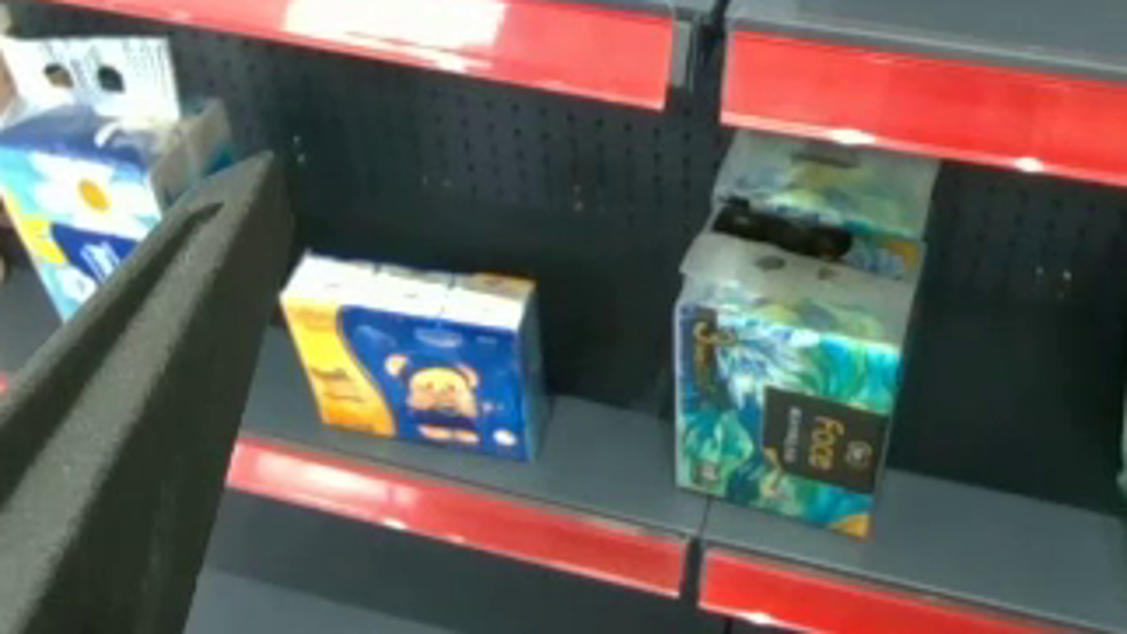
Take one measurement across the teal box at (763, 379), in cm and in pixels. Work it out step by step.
True size ≈ 12.9 cm
Edges: (677, 361), (893, 407)
Apparent size = √((893 - 677)² + (407 - 361)²) = 221 px
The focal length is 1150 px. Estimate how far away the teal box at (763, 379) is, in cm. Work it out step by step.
Distance = focal length · true size / apparent size = 1150 · 12.9 / 221 = 67.1 cm
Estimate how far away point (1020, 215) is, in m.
0.912
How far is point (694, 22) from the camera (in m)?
0.495
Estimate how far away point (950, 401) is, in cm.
86.3
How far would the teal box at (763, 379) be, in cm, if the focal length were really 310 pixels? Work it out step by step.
Distance = focal length · true size / apparent size = 310 · 12.9 / 221 = 18.1 cm
